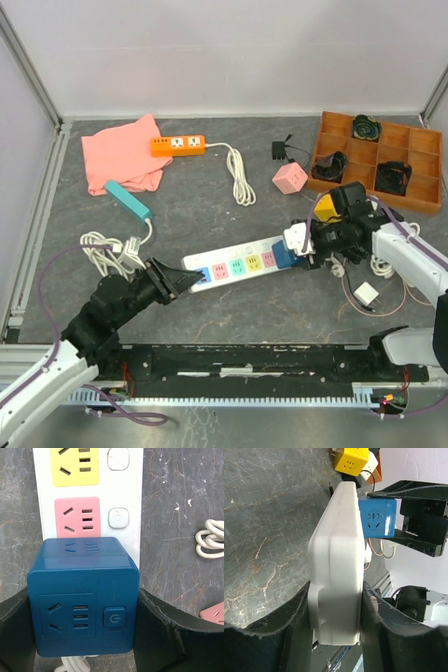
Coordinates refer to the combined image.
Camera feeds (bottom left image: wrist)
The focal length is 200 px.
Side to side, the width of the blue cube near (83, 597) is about 0.057 m.
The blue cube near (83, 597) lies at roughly 0.104 m from the camera.
